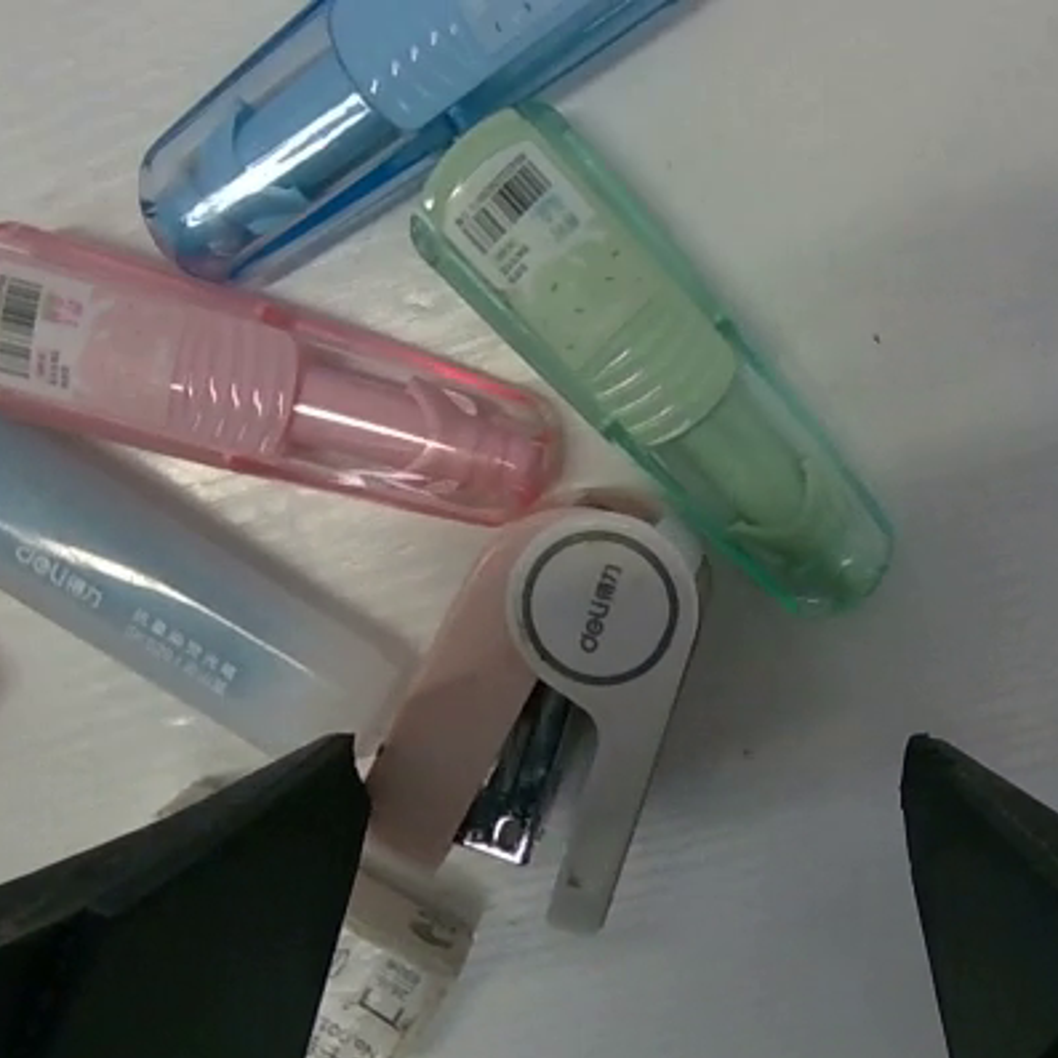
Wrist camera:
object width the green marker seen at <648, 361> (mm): 24
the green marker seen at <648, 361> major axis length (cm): 8
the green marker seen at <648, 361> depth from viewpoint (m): 0.14
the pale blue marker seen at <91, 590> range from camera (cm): 15
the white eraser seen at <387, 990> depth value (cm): 17
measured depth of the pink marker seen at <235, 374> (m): 0.15
